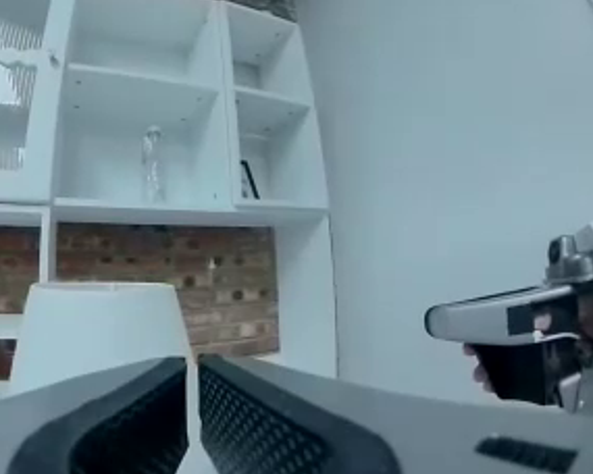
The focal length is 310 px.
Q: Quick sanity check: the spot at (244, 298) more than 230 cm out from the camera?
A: no
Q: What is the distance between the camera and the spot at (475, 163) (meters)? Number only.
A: 0.905
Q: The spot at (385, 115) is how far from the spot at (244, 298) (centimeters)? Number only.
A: 80.4
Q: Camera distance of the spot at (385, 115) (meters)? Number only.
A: 1.109
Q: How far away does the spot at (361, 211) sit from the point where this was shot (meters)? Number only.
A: 1.220
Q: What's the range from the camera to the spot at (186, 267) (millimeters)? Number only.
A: 939
